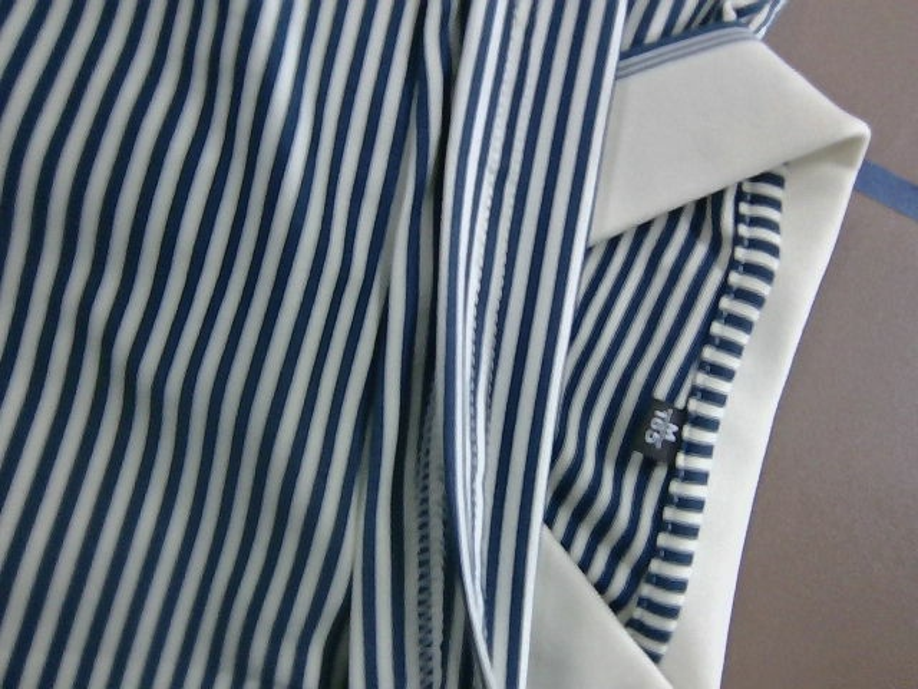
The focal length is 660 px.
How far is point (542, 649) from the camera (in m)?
0.157
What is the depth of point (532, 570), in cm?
15.2
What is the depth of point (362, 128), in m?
0.147
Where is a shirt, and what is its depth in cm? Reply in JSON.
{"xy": [365, 276], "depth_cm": 14.6}
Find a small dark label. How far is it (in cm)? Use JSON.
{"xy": [657, 438], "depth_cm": 16.3}
